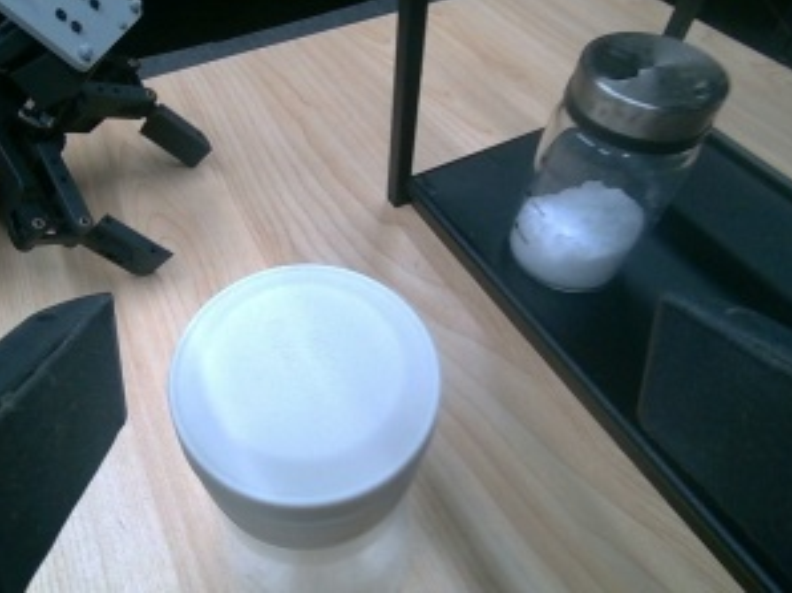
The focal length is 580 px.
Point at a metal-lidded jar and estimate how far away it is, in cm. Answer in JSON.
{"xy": [647, 86], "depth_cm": 22.2}
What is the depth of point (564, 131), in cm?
24.4
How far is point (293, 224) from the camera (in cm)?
35.4
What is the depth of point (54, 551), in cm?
23.4
